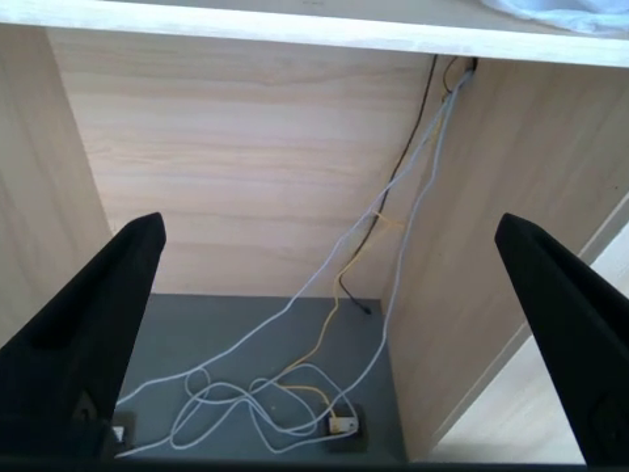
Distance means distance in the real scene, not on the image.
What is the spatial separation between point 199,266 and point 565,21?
99.5 centimetres

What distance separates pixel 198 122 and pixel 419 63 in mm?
427

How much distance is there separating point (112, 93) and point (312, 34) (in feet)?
2.159

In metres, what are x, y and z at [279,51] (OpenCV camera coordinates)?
(-0.061, -0.323, 0.804)

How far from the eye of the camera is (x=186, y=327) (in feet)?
3.830

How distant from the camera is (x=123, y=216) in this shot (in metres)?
1.041

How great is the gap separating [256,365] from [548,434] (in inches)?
25.20

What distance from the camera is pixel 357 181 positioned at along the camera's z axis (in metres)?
0.994

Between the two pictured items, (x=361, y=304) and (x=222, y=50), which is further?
(x=361, y=304)

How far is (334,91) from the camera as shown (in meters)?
0.847

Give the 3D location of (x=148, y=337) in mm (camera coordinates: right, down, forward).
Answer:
(-429, 267, 1150)

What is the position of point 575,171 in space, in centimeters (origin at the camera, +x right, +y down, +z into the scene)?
(30.0, -7.3, 52.9)

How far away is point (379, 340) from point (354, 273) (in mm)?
186

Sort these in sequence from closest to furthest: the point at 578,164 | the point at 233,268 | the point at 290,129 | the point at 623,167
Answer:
the point at 623,167 < the point at 578,164 < the point at 290,129 < the point at 233,268

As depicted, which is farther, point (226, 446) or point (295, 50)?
point (226, 446)

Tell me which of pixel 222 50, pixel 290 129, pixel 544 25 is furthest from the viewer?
pixel 290 129

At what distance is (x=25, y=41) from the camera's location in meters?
0.696

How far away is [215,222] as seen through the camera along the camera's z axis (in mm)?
1056

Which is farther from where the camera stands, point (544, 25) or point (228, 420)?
point (228, 420)

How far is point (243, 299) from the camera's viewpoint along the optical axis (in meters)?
1.229

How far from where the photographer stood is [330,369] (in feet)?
3.682

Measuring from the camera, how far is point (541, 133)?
0.595 m

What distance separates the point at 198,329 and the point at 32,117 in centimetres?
64.2
